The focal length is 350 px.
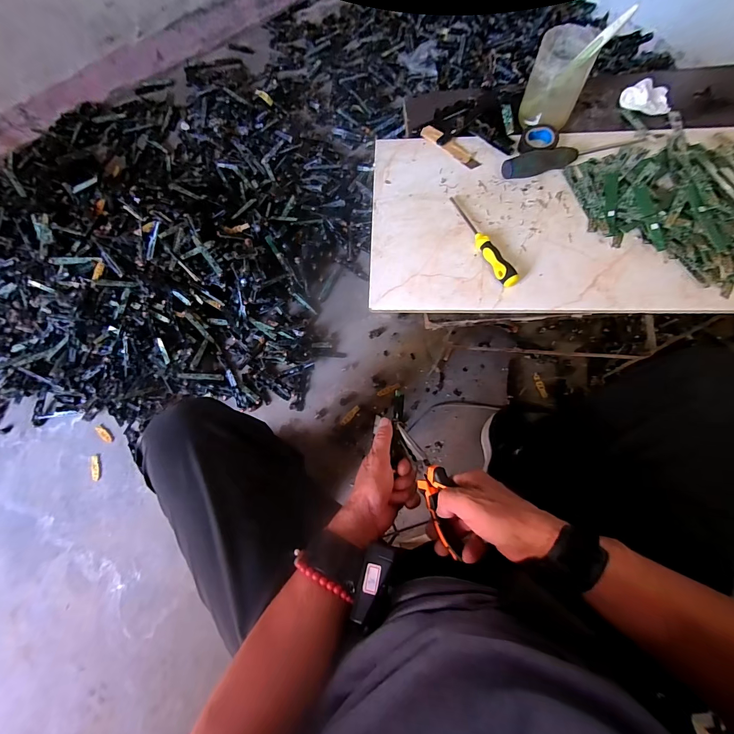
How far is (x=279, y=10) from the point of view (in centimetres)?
123.9

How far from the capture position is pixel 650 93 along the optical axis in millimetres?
523

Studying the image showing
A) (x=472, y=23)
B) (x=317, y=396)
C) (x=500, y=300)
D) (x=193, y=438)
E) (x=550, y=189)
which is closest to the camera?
(x=193, y=438)

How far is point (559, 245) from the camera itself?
46.9cm

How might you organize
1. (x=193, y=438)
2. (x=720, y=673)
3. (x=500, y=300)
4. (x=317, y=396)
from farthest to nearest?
(x=317, y=396) > (x=500, y=300) > (x=193, y=438) > (x=720, y=673)

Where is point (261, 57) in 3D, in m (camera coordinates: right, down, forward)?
(-0.360, -1.055, 1.203)

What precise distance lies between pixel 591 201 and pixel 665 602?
1.507 ft

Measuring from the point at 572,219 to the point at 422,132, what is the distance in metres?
0.25

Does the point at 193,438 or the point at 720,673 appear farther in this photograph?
the point at 193,438

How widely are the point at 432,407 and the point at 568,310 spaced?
0.46m

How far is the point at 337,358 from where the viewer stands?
2.968 feet

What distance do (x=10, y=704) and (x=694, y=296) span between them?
137.5 cm

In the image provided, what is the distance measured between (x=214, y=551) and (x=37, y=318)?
2.909 feet

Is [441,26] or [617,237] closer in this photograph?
[617,237]

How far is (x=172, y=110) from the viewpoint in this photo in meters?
1.16

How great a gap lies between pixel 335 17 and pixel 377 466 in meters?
1.57

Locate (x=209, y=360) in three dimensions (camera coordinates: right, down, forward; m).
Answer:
(-0.410, -0.016, 0.916)

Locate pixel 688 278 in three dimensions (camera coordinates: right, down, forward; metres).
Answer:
(0.401, -0.110, 0.440)

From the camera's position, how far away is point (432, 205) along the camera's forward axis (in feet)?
1.63

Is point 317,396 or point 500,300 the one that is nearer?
point 500,300

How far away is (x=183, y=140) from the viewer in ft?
3.69

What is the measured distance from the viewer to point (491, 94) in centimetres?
54.3

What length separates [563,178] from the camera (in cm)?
49.7
